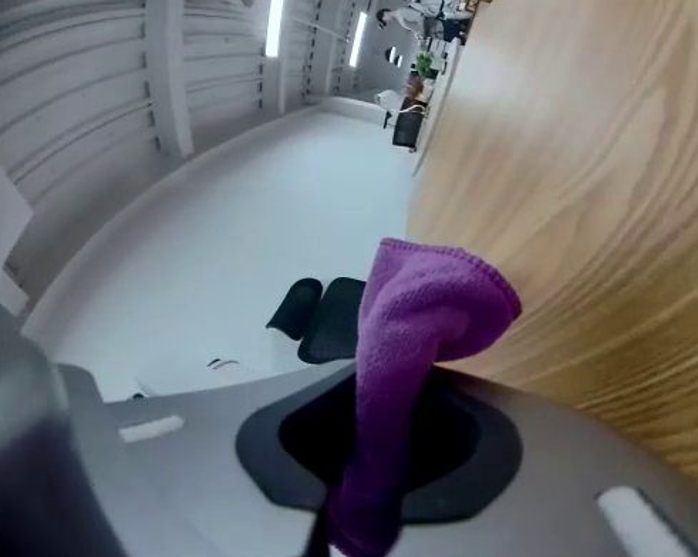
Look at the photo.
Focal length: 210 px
- Tell me how far into the scene the cloth near column 424, row 323 sits, measured from the camera. Report lengths in metres. A rough figure will do.
- Around 0.07 metres.
- Please give distance of the cloth near column 424, row 323 from point column 373, row 412. Report lengths in metres. A rough figure will do.
- Around 0.04 metres.
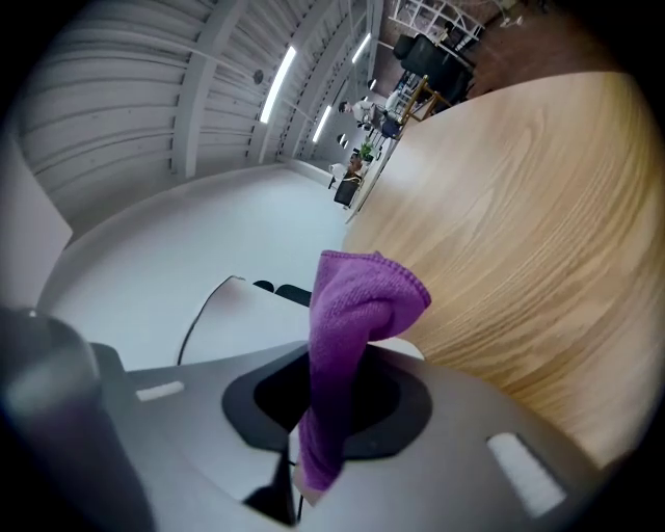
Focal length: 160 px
- Tell me how far into the scene the cloth near column 358, row 311 sits, measured from the camera. Report lengths in metres. A rough figure will do.
- Around 0.07 metres.
- Please give distance of point column 392, row 291 from point column 380, row 307. Report lengths in metres. A rough figure will do.
- Around 0.01 metres.
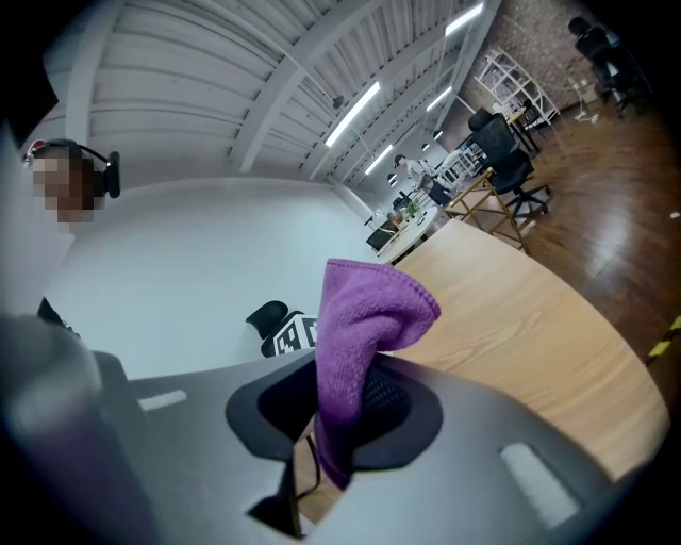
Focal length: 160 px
- Tell me how far into the scene point column 433, row 291 sits, measured from the camera. Report lengths in metres. A rough figure will do.
- Around 0.67 metres.
- Please give distance of point column 433, row 291 from point column 414, row 347. Report lengths in metres. A rough figure will do.
- Around 0.28 metres.
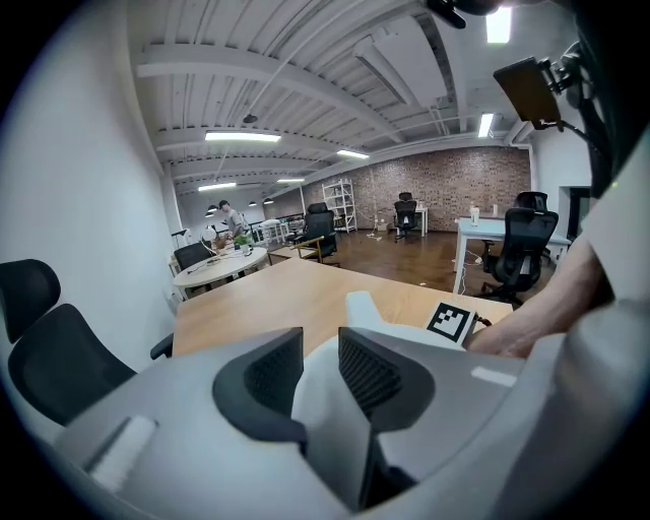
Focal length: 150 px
- Tell me how far into the scene point column 281, row 300 sits, measured from the camera. Report lengths in metres. A rough figure will do.
- Around 0.61 metres.
- Please give distance of point column 349, row 287 from point column 281, row 312. Report lengths in metres. A rough figure will do.
- Around 0.29 metres.
